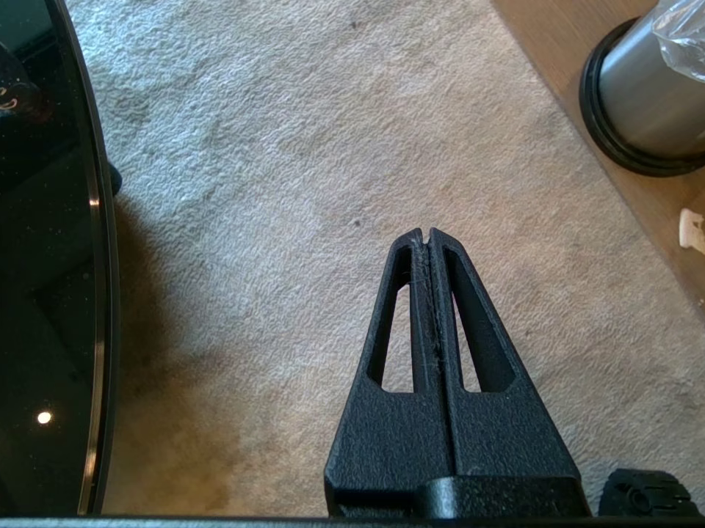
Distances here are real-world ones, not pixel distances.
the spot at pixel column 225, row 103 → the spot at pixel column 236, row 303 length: 27.7 cm
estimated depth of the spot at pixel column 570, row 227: 64.6 cm
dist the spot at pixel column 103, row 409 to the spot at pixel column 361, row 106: 54.7 cm
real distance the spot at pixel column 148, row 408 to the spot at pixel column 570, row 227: 61.4 cm
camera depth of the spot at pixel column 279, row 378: 64.1 cm
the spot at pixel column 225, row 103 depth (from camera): 67.9 cm
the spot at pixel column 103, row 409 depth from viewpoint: 21.9 cm
